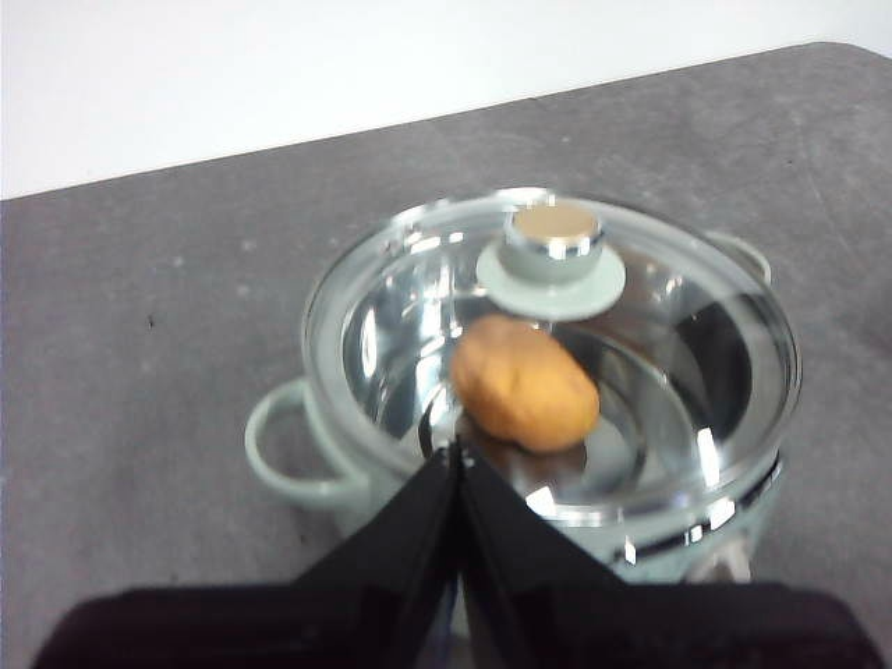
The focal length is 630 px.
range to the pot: 39.5 cm
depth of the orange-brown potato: 30.8 cm
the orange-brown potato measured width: 8.4 cm
